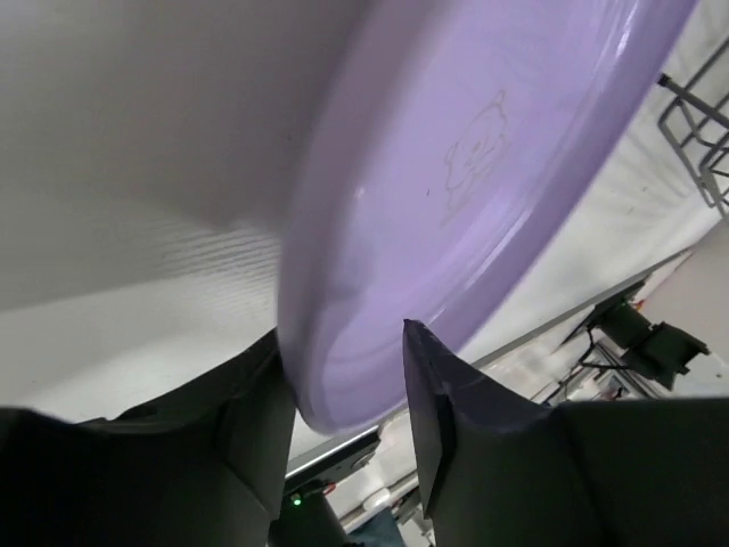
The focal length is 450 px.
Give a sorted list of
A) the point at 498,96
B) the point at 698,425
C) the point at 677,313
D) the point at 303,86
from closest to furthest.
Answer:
the point at 698,425 → the point at 303,86 → the point at 498,96 → the point at 677,313

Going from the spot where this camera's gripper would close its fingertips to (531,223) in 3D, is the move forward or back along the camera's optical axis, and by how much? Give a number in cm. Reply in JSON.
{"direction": "forward", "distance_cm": 7.6}

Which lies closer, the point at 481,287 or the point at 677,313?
the point at 481,287

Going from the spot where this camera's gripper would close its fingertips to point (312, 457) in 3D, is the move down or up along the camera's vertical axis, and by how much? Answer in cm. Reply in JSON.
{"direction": "down", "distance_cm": 13.1}

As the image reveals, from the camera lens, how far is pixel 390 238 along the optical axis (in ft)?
0.535

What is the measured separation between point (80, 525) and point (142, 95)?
80 millimetres

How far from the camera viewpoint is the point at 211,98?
0.100 metres

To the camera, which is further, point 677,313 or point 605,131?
point 677,313

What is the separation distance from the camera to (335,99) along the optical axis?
117 millimetres

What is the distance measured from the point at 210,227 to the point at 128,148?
34mm

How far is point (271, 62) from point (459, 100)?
0.214 feet

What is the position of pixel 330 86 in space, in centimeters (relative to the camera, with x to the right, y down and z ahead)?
(-1.0, -5.1, 11.6)

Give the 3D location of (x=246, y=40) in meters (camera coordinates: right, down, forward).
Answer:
(-0.026, -0.051, 0.095)

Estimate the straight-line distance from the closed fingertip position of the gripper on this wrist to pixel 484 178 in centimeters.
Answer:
8.9

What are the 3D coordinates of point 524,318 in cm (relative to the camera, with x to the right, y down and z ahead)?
(16.2, 4.0, 46.0)

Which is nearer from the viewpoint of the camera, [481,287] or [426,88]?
[426,88]

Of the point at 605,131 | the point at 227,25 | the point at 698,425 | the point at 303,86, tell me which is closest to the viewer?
the point at 698,425

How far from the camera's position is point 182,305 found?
14.5 cm

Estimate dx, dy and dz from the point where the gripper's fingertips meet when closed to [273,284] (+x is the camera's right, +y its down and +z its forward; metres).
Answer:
(-0.029, -0.015, 0.015)

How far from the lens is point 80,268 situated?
11.3cm

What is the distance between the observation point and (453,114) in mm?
144

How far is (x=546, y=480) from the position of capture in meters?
0.042

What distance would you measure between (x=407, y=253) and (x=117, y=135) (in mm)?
112

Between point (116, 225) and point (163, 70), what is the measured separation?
4.1 cm

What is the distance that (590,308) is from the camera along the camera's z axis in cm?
64.4

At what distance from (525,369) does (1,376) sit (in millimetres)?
682

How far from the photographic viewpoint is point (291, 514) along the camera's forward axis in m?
0.368
